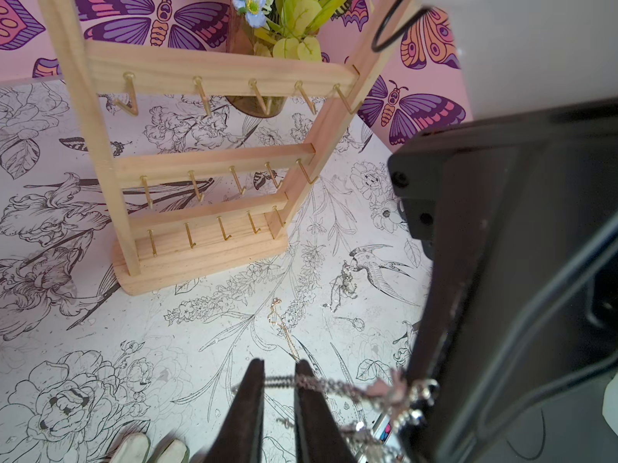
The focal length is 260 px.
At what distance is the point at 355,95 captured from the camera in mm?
236

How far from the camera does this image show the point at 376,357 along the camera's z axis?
427 mm

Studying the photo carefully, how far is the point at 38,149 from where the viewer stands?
334 millimetres

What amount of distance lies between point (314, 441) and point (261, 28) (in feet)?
1.673

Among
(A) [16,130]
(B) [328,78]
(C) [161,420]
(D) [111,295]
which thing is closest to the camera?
(B) [328,78]

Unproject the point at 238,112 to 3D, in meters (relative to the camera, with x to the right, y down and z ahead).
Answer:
(-0.152, -0.237, 0.535)

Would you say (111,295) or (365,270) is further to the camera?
(365,270)

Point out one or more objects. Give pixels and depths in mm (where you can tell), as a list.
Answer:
- necklace (344, 388)
- thin gold chain (286, 333)
- jewelry display stand (204, 162): 232 mm

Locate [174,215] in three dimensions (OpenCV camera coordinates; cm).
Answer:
(-15.8, -1.7, 28.7)

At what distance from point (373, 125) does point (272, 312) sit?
580mm

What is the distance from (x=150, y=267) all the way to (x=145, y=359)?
10.4cm

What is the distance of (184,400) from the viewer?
29.4cm

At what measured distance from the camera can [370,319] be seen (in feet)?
1.481

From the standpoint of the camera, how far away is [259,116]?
55.2cm

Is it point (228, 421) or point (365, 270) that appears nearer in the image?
point (228, 421)

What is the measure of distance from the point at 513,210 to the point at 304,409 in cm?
7.4

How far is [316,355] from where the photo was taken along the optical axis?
38.5 cm

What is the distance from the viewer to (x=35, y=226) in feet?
0.968
